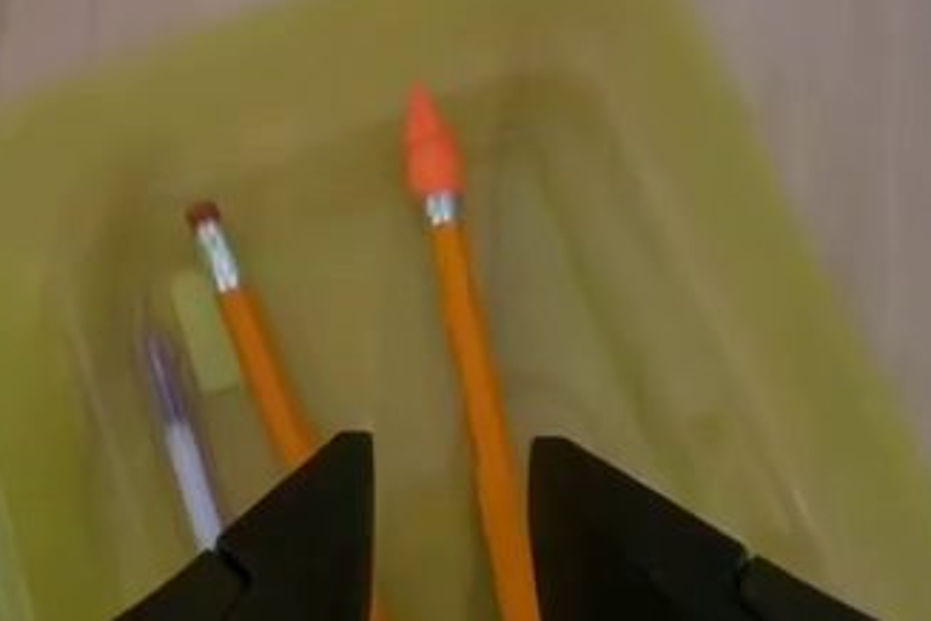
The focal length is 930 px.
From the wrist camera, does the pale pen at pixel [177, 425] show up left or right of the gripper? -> left
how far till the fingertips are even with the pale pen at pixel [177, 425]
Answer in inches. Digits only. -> 2.6
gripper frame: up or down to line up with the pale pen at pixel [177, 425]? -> down
